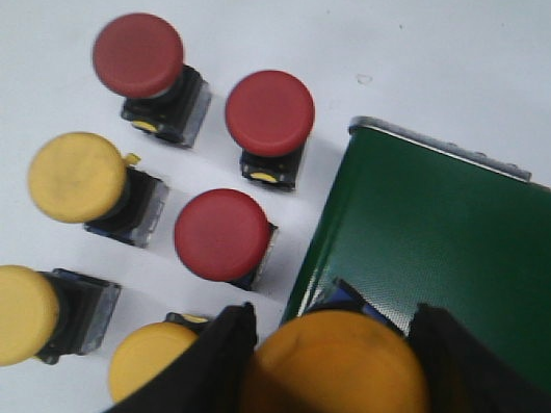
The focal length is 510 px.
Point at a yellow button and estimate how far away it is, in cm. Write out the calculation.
Pixel: (28, 300)
Edge pixels: (29, 268), (29, 357)
Span in the image = 357 - 268 = 89 px
Physical span ~ 3.4 cm
Depth = focal length * physical span / span in the image = 510 * 3.4 / 89 = 19.5 cm
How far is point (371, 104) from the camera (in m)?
0.29
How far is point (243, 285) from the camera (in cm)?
25.6
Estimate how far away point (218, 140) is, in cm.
28.7
